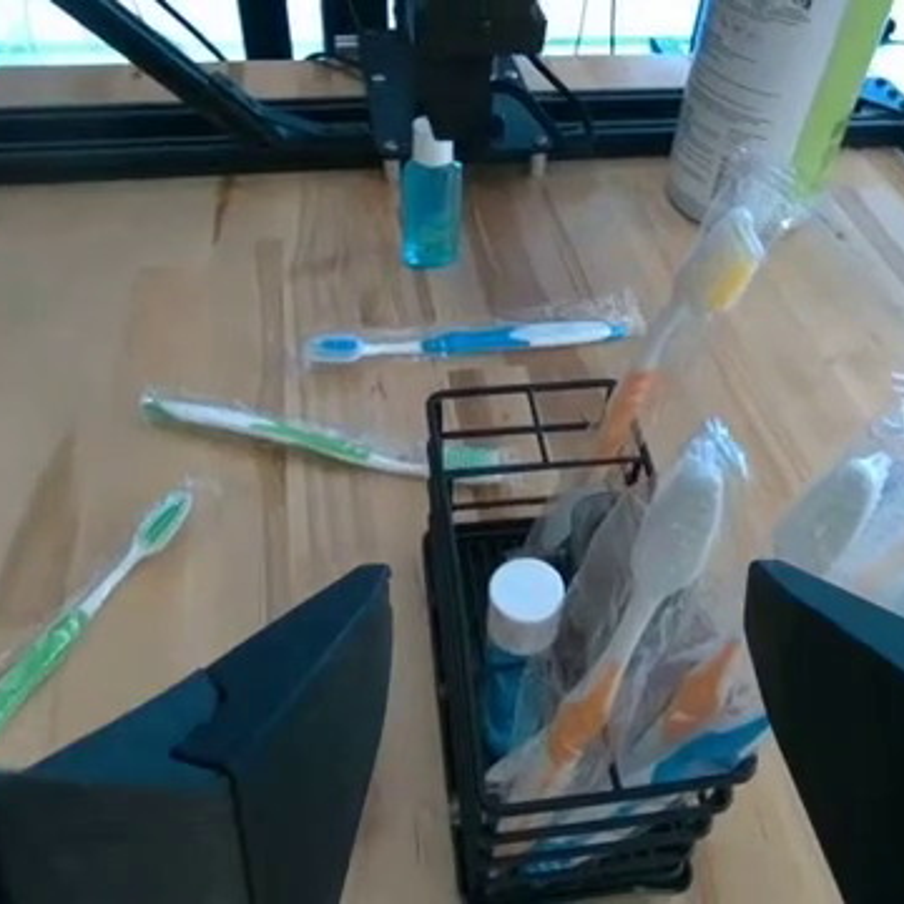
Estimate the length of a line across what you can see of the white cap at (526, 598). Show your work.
Real size ≈ 2.9 cm
Edge pixels: (526, 558), (526, 656)
Size in the image = 656 − 558 = 98 px
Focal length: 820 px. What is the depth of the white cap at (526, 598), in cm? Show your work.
Depth = focal length × real size ÷ size in the image = 820 × 2.9 ÷ 98 = 24.3 cm
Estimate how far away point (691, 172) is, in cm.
55.2
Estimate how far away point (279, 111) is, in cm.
58.0
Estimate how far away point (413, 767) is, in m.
0.306
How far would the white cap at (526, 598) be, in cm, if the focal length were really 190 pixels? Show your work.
Depth = focal length × real size ÷ size in the image = 190 × 2.9 ÷ 98 = 5.6 cm
